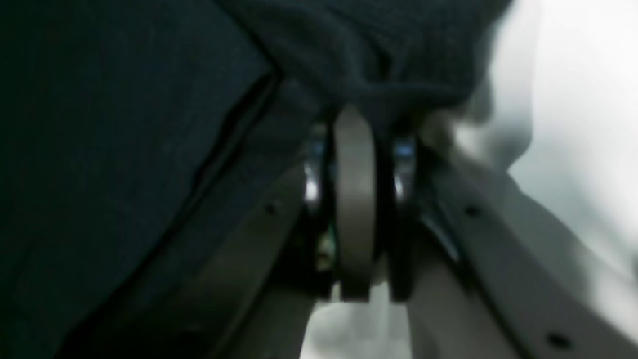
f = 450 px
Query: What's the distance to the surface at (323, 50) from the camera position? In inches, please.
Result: about 5.4 in
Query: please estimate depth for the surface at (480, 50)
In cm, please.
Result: about 12.7 cm
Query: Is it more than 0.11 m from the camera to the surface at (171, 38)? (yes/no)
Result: yes
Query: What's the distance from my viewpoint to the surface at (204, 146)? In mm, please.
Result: about 158 mm
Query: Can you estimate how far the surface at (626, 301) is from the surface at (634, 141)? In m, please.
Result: about 0.044 m
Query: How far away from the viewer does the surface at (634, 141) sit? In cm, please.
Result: about 11.2 cm
